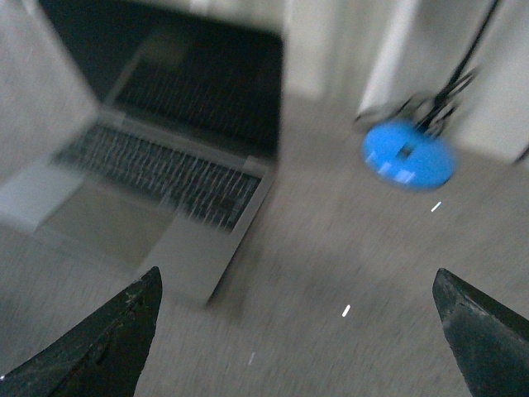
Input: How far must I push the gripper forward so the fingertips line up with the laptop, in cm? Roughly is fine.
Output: 30 cm.
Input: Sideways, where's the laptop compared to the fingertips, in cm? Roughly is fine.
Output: Left 14 cm.
